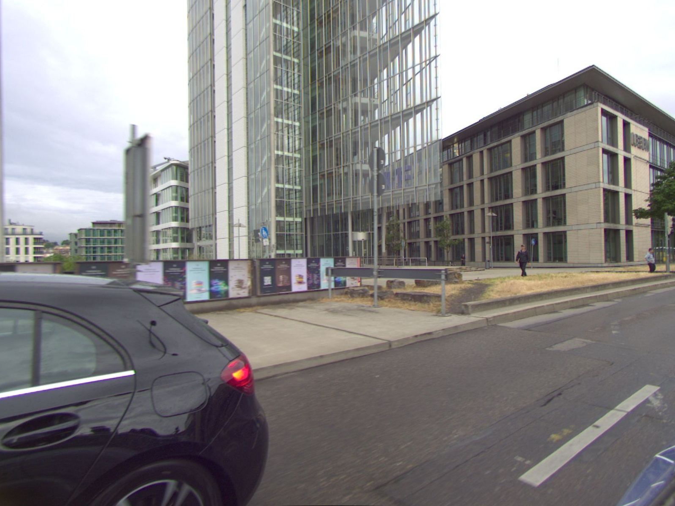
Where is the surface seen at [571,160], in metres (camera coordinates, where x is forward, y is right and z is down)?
(41.86, 23.27, -8.92)

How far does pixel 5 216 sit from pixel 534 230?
4813cm

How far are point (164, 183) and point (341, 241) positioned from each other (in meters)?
45.6

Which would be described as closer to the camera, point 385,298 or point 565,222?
point 385,298

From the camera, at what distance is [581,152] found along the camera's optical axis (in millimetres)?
40678

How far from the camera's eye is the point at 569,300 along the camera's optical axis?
11140 mm

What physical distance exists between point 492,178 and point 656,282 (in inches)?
1580

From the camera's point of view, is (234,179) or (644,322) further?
(234,179)

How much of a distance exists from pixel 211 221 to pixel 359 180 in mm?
24243

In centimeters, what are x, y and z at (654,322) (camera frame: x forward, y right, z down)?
(871, 653, 137)

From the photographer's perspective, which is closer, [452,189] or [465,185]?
[465,185]

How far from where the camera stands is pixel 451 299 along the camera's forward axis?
10545 millimetres

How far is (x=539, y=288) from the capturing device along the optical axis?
467 inches

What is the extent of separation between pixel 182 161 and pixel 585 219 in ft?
211

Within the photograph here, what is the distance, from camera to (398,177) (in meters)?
42.0

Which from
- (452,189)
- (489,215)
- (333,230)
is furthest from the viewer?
(452,189)

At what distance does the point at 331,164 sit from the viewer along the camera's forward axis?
49.7 m

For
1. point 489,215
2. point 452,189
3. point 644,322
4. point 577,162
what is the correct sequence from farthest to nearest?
point 452,189
point 489,215
point 577,162
point 644,322

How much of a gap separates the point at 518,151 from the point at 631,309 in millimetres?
42412

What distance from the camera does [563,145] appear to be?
43111mm

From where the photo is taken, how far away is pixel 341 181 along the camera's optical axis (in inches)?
1857

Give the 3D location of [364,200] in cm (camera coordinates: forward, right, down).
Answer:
(4568, 297, -558)

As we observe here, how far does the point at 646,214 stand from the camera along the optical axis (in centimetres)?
3832
